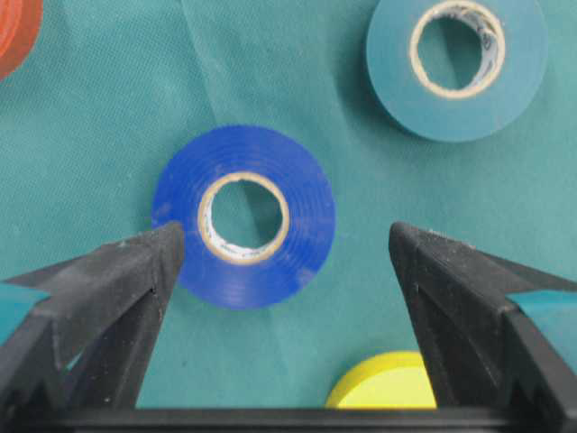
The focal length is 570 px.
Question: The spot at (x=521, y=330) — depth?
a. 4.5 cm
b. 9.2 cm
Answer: b.

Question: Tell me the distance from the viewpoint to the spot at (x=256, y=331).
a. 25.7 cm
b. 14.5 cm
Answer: a.

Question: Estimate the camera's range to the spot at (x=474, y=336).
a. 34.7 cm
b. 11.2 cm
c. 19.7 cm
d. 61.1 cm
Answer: b.

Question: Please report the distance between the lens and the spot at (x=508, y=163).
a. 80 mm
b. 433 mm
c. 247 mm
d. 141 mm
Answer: c.

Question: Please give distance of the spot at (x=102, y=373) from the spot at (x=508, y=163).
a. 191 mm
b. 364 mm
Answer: a.

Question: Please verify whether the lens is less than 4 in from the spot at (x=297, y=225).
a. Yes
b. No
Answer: b.

